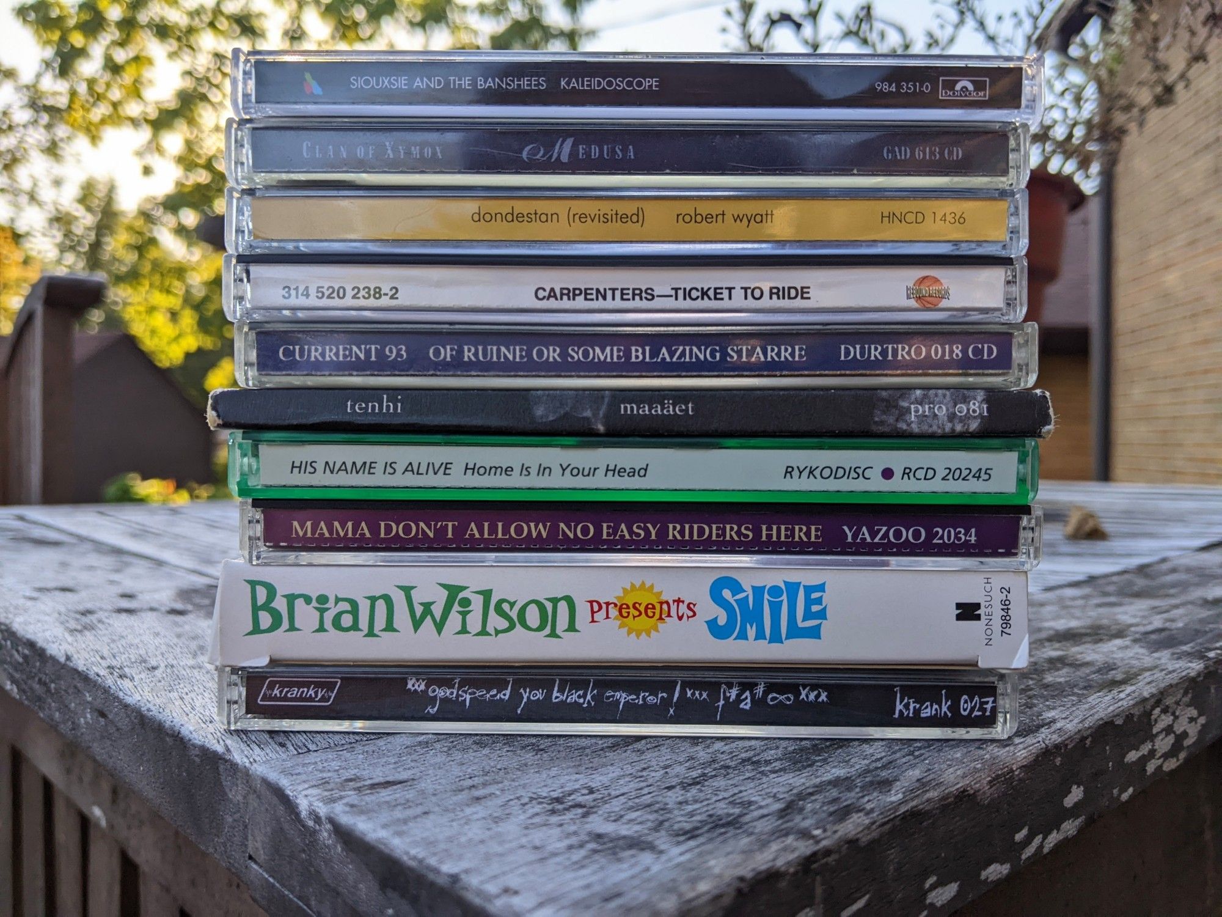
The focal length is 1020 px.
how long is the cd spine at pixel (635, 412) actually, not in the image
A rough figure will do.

13 centimeters

